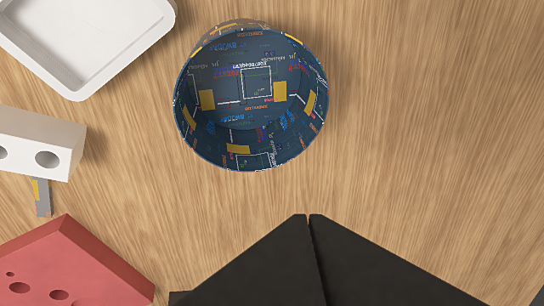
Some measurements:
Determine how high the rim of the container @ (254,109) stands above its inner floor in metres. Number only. 0.054
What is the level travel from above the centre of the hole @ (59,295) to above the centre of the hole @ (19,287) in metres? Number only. 0.036
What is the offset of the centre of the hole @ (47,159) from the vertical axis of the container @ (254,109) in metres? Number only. 0.157
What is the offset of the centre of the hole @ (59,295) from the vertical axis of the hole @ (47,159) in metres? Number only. 0.184
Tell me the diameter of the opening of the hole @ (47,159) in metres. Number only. 0.016
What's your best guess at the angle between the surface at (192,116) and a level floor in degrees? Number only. 83
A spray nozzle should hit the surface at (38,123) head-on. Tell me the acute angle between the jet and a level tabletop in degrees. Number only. 0
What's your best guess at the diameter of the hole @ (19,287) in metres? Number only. 0.018
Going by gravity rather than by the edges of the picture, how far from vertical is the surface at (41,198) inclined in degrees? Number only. 90
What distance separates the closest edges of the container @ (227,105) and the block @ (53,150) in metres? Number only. 0.085
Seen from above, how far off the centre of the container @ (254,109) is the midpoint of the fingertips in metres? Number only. 0.021
